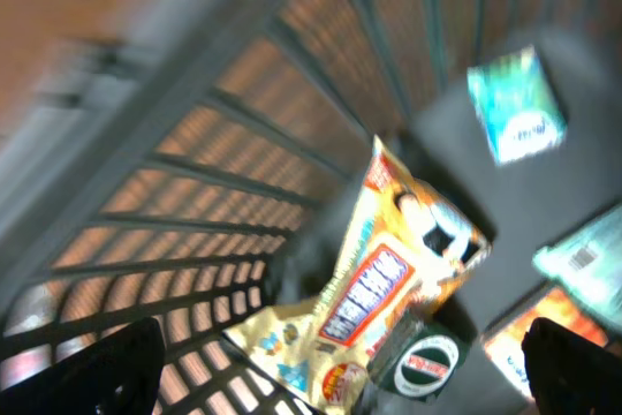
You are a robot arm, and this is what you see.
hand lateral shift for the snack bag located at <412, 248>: 2 inches to the right
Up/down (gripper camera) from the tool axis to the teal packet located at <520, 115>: Up
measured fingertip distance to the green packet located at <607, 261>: 10 inches
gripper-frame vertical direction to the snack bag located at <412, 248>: Down
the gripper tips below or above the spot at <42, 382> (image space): Above
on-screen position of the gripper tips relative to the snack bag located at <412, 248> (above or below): Below
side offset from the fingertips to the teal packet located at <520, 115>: 5 inches to the right
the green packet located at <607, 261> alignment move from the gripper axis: 8 inches to the right, 3 inches down
